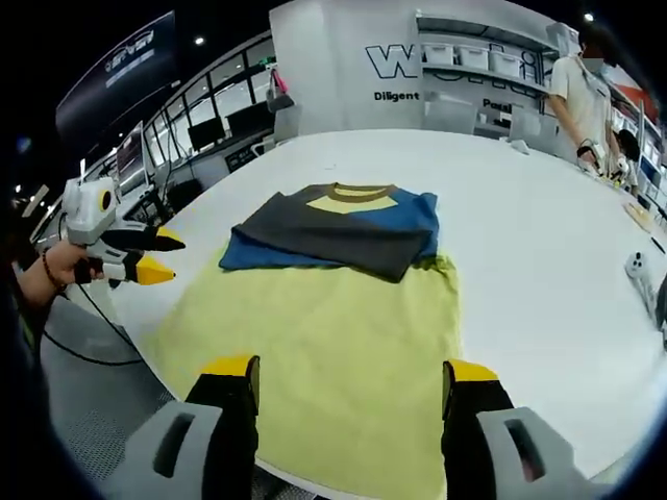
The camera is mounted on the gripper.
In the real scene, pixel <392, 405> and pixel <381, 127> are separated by 2830 mm, point to point.
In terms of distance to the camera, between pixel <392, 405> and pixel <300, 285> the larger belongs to pixel <300, 285>.
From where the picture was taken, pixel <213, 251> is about 340 mm away.
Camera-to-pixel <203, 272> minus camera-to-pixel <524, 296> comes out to 110 mm.
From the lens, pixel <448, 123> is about 1470 mm away.
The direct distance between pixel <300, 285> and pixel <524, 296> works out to 262 mm.
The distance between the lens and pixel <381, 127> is 2328 mm.
